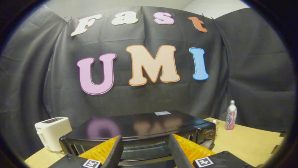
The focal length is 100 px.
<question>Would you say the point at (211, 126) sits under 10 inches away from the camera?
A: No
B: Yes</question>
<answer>B: Yes</answer>
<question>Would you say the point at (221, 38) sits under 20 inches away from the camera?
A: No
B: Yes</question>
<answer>A: No</answer>
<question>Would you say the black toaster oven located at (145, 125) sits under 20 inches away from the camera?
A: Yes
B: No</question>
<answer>A: Yes</answer>
